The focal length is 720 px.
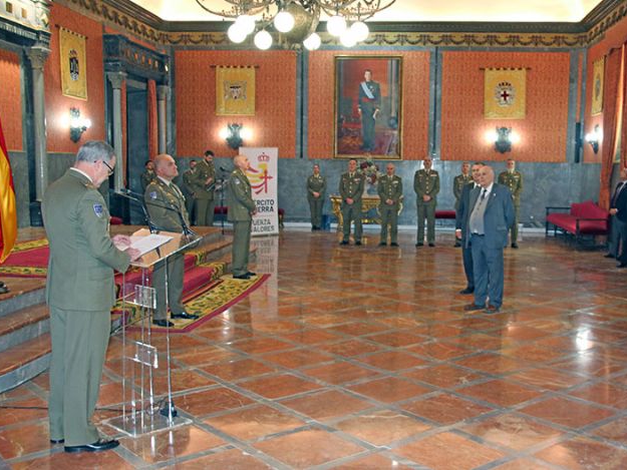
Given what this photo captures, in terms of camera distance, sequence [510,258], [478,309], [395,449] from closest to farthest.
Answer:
[395,449] < [478,309] < [510,258]

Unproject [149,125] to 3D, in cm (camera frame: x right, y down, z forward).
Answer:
(-368, -246, 1621)

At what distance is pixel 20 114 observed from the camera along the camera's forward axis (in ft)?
37.7

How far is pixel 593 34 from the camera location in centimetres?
1592

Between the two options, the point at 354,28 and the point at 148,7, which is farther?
the point at 148,7

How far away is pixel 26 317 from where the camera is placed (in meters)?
5.63

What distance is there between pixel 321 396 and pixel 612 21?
12.6 m

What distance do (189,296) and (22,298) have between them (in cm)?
238

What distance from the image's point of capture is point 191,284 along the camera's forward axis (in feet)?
27.2

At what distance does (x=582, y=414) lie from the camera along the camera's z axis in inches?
174

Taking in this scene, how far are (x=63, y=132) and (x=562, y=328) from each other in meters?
9.34

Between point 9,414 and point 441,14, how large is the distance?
14.7 meters

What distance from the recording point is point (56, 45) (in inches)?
483

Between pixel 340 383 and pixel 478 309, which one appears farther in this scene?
pixel 478 309

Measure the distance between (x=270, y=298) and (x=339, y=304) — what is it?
2.71 feet

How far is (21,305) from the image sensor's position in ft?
19.5

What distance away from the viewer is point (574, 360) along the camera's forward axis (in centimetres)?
568

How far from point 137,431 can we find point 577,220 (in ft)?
35.3

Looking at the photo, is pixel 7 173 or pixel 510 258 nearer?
pixel 7 173

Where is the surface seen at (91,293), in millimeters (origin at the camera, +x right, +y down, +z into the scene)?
(-1131, 297, 3668)

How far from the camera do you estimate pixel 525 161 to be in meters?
16.7

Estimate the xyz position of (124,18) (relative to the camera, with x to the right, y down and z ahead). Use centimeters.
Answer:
(-396, -455, 1510)

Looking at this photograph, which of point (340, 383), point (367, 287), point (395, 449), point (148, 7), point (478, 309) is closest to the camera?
point (395, 449)
